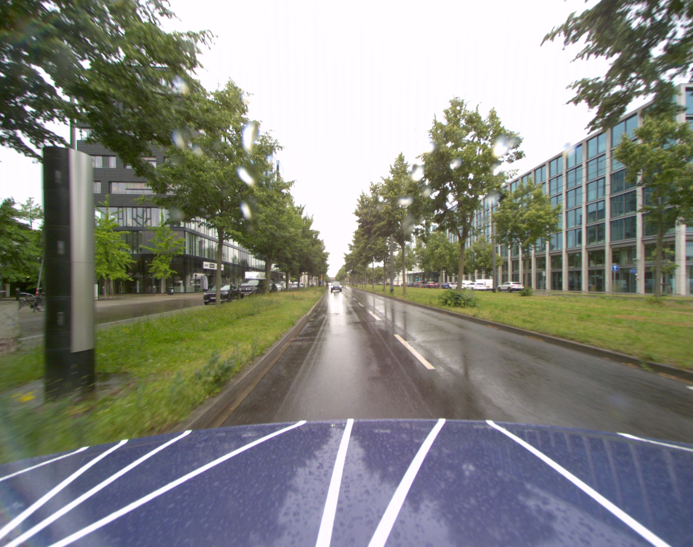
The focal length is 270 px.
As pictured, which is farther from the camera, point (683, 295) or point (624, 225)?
point (624, 225)

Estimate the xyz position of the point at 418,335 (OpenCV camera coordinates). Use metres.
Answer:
(2.37, 2.07, 8.89)

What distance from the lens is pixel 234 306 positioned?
1582cm

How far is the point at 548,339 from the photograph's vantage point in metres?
7.34

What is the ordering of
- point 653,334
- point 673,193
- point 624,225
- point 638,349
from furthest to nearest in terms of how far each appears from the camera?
point 624,225, point 673,193, point 653,334, point 638,349

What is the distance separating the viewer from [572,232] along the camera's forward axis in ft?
152

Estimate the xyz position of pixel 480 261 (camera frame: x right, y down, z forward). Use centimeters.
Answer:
(2595, -220, 5229)

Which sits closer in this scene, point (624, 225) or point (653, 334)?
point (653, 334)

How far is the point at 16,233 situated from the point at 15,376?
1864 centimetres

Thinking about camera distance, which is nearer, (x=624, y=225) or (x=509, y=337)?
(x=509, y=337)

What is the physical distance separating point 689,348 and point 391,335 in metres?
7.41

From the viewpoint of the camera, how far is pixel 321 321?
11523mm

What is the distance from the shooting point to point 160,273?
31268mm

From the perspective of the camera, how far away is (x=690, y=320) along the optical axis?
38.5 feet

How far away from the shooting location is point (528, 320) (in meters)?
11.5

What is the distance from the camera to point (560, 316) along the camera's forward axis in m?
12.6

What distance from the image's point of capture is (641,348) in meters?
6.36

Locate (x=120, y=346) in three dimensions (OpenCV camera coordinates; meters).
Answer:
(-5.14, 1.67, 6.20)

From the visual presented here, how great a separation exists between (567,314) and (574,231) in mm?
43773

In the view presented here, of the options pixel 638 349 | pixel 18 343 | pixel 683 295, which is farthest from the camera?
pixel 683 295

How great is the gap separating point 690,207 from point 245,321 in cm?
2079

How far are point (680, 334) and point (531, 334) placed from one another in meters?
4.82

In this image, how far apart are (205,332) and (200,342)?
0.66 metres
